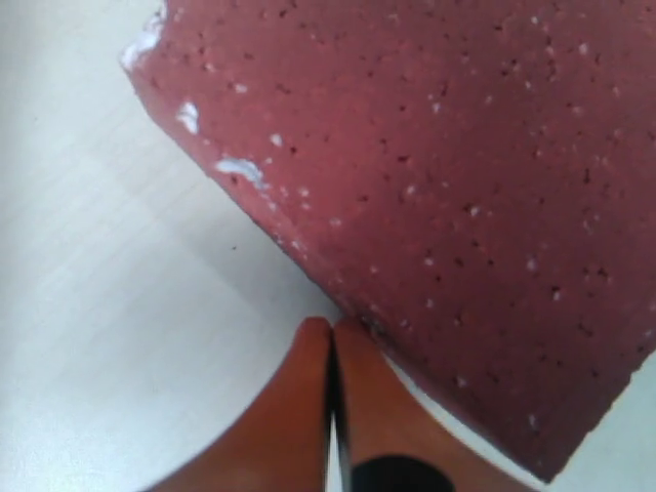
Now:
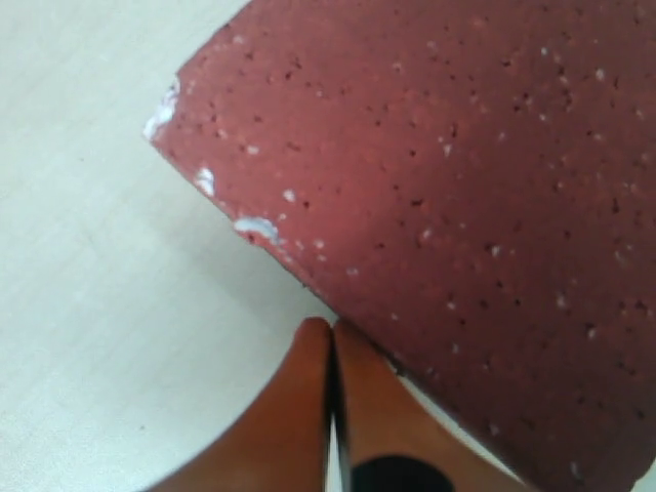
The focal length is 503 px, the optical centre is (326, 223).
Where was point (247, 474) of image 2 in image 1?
on the gripper
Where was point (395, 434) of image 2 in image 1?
on the gripper
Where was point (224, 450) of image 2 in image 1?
on the gripper
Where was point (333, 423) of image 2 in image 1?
on the gripper
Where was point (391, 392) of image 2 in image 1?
on the gripper
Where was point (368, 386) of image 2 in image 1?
on the gripper
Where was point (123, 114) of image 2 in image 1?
out of view
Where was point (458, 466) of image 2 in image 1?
on the gripper
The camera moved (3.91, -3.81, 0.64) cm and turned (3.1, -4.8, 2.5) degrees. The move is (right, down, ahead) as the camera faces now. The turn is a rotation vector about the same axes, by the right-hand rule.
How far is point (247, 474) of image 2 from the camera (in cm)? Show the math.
Match in image 1: it moves with the camera, so can't triangulate
Estimated depth ≈ 6.1 cm
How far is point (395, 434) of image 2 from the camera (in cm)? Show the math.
Match in image 1: it moves with the camera, so can't triangulate
Estimated depth ≈ 7.0 cm
